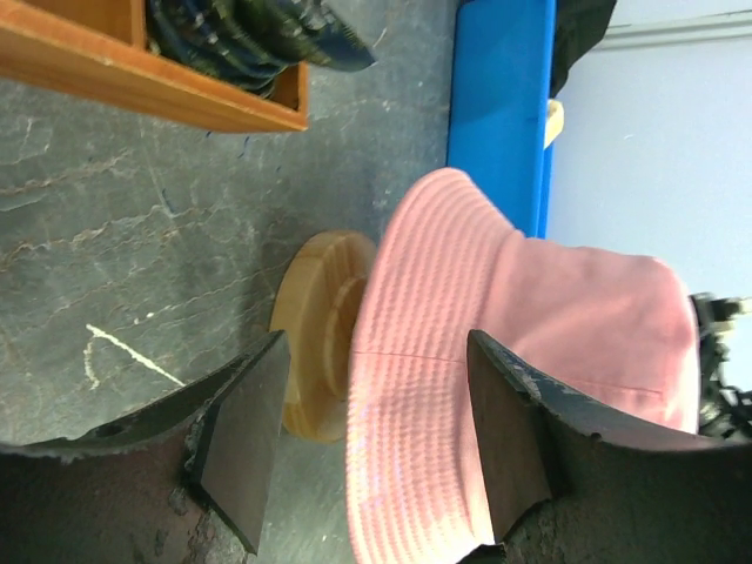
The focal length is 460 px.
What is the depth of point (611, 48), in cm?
79.1
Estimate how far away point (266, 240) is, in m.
0.267
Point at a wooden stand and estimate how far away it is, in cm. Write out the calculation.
Pixel: (311, 341)
Opposite edges: (297, 436), (332, 231)
Span in the image = √((332 - 297)² + (436 - 231)²) = 208 px
Actual span ≈ 13.7 cm
Distance = focal length · actual span / span in the image = 460 · 13.7 / 208 = 30.3 cm
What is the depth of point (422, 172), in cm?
53.6
